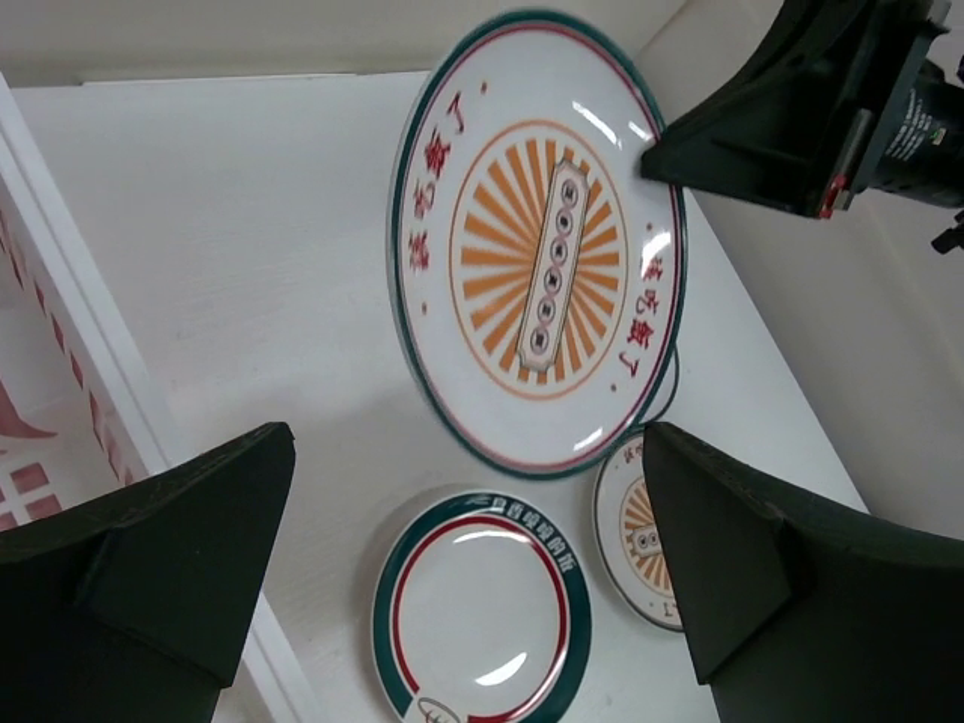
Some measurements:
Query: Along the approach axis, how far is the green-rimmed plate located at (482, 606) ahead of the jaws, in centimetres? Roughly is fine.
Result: 5
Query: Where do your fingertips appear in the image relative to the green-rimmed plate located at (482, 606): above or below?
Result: above
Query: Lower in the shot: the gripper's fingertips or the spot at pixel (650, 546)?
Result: the spot at pixel (650, 546)
